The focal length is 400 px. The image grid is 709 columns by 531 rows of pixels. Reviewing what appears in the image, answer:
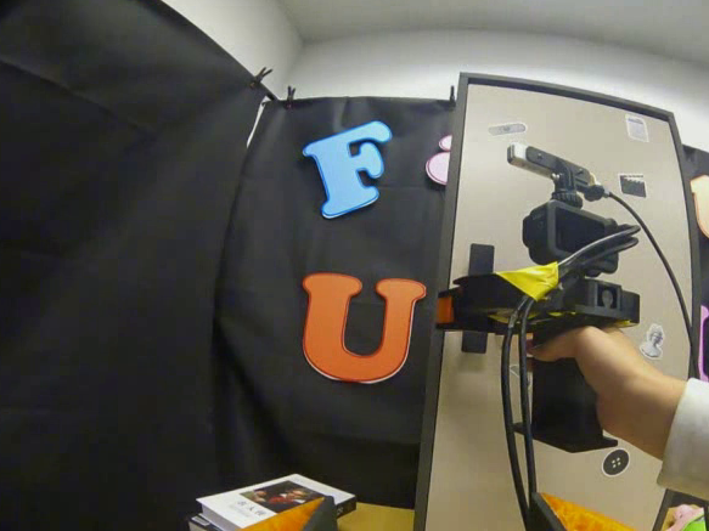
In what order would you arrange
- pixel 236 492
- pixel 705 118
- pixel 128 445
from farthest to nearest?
pixel 705 118 → pixel 128 445 → pixel 236 492

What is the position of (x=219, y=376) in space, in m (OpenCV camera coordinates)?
(-0.372, 0.312, 0.958)

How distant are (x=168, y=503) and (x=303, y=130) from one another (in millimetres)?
1246

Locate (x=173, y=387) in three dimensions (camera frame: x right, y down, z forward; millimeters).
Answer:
(-458, 305, 838)

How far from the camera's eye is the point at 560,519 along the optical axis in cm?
9.6

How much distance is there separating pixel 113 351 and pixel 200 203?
47.3cm

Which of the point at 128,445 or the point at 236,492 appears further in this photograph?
the point at 128,445

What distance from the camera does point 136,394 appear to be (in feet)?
2.467

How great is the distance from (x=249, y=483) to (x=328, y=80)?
5.361 feet

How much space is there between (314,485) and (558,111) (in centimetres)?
86.0

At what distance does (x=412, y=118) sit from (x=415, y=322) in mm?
725

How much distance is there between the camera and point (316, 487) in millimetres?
625

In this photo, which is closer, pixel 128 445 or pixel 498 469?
pixel 498 469

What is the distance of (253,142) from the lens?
3.888 feet

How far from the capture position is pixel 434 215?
999mm

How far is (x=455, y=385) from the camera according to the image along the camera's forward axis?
16.83 inches

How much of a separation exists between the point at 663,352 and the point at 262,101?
135.5 cm

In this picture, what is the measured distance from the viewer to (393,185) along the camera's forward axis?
1056 mm

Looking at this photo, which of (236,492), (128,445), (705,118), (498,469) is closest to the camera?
(498,469)

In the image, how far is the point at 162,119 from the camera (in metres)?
0.871

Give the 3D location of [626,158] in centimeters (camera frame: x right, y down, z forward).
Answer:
(38.2, -20.2, 45.4)

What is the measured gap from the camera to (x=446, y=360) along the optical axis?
1.436ft

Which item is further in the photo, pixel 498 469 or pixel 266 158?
pixel 266 158
